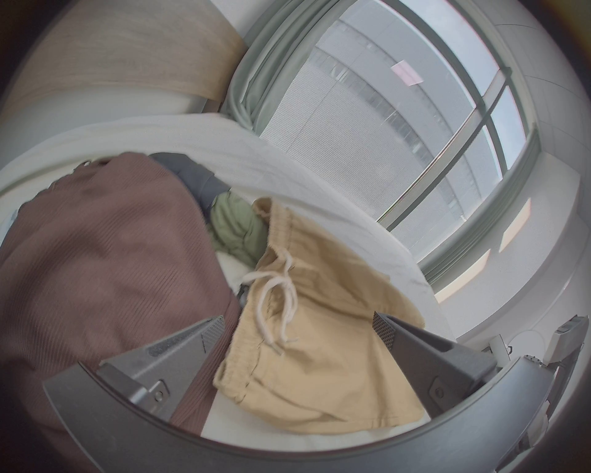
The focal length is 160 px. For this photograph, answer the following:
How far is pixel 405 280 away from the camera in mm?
643

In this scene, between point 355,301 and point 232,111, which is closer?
point 355,301

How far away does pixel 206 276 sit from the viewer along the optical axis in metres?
0.144

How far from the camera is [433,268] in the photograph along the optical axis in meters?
1.456

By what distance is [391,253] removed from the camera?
79.6 centimetres

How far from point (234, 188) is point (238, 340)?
11.49 inches

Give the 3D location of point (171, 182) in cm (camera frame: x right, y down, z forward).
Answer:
(-14.8, -6.4, 15.5)

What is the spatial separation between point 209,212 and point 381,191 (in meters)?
1.414

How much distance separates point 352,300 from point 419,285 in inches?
32.51

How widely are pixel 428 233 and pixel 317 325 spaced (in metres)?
1.751

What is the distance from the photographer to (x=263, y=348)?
139mm

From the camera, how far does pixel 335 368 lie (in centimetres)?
17.3

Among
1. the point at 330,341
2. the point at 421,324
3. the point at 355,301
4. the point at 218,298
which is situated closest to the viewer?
the point at 218,298

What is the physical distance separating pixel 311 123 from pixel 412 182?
102.2 centimetres

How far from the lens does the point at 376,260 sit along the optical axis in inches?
21.89

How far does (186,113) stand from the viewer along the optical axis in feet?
2.115

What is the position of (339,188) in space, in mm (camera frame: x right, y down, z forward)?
(364, -393, 1267)

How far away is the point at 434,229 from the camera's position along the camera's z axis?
1309 millimetres

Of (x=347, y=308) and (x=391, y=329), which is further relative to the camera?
(x=347, y=308)

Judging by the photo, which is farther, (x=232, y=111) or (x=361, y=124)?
(x=361, y=124)

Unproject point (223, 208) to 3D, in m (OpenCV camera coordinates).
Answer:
(-0.101, -0.040, 0.210)

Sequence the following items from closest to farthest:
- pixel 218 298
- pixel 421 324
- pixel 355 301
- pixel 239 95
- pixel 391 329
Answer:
1. pixel 391 329
2. pixel 218 298
3. pixel 355 301
4. pixel 421 324
5. pixel 239 95

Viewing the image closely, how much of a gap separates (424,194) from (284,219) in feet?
4.768
